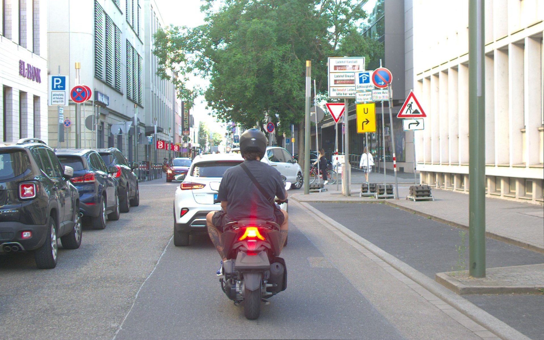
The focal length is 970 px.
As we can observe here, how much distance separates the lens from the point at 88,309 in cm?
949

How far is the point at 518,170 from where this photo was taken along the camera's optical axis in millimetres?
23928

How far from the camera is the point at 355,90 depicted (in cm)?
2970

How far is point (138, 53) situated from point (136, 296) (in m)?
62.1

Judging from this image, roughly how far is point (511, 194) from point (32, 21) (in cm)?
1764

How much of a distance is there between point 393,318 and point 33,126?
2617 centimetres

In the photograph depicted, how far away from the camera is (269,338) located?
8.16 meters

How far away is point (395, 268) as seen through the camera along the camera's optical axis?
43.4 feet

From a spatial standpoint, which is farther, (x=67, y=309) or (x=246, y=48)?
(x=246, y=48)

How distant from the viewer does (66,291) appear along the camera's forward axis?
10841 millimetres

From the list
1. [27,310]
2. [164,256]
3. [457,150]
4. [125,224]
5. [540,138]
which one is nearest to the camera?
[27,310]

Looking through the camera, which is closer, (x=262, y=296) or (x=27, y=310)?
(x=262, y=296)

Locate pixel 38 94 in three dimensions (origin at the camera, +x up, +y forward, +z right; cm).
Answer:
(251, 3393, -810)

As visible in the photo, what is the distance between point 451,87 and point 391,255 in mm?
17800

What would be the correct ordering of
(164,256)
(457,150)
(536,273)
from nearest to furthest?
(536,273)
(164,256)
(457,150)

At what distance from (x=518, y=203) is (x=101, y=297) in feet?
51.3

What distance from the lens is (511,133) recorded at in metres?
25.0

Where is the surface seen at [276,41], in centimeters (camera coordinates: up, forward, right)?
(609, 4770, 33)

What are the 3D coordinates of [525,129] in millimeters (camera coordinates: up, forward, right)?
(906, 23719, 6242)

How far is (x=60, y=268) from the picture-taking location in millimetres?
12504

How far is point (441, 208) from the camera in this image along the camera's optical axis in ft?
75.4

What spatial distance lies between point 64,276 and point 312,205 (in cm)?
1588

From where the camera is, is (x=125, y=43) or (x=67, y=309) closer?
(x=67, y=309)
